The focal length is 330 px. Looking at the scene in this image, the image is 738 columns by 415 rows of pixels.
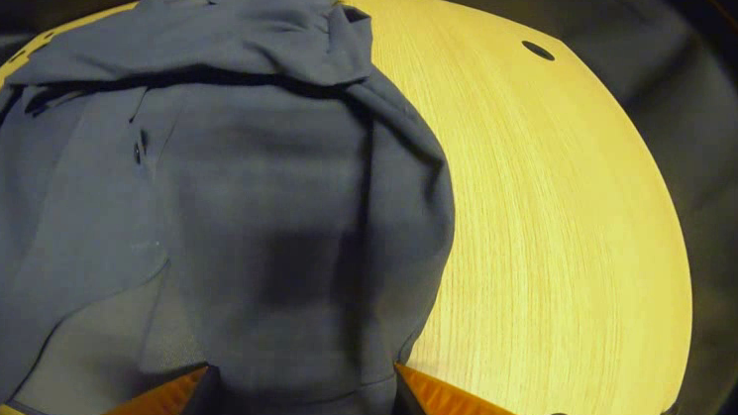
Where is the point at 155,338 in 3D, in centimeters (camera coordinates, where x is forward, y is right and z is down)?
(11.6, -10.2, 7.2)

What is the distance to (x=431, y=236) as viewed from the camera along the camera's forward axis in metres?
0.170

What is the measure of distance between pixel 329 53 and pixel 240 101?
80mm

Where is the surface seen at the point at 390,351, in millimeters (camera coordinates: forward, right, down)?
(137, 14, 76)

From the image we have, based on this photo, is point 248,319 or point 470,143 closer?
point 248,319

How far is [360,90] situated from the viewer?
0.711 feet

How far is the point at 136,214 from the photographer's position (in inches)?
5.81

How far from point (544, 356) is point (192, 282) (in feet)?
0.684

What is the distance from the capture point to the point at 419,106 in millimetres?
246

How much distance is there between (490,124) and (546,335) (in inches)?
7.32

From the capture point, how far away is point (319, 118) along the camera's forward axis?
0.214 meters

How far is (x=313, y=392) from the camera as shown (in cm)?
12.0

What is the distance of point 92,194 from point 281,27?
221 mm

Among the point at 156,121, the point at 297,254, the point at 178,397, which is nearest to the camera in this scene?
the point at 178,397

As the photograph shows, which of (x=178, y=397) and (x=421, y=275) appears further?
(x=421, y=275)

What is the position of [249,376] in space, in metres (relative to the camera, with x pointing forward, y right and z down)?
(0.117, -0.051, 0.088)

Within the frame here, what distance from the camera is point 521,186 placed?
218 mm

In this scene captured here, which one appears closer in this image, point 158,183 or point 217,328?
point 217,328

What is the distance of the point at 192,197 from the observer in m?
0.161

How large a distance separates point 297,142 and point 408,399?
17.5 cm

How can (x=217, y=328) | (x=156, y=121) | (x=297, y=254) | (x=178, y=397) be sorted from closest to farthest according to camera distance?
(x=178, y=397) → (x=217, y=328) → (x=297, y=254) → (x=156, y=121)

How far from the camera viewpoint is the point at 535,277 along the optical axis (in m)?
0.180

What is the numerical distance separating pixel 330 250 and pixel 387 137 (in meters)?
0.096
